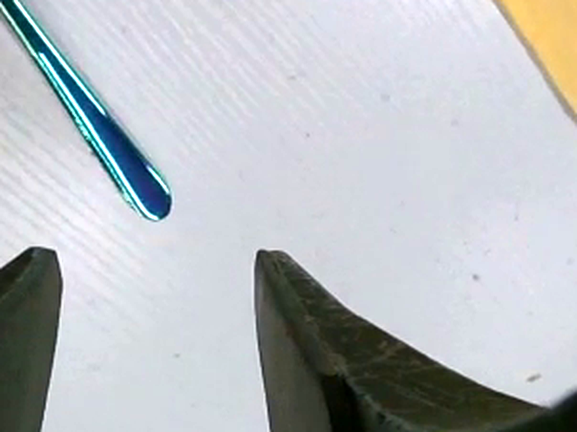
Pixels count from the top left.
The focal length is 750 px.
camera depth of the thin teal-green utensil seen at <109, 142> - 19.3 centimetres
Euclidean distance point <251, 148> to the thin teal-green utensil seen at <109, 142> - 4.0 centimetres
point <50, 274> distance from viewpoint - 14.4 centimetres
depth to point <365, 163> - 22.7 centimetres
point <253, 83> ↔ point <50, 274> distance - 8.2 centimetres
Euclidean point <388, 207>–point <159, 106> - 8.3 centimetres
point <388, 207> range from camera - 24.0 centimetres
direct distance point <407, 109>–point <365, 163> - 2.0 centimetres
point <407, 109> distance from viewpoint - 22.1 centimetres
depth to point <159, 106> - 19.3 centimetres
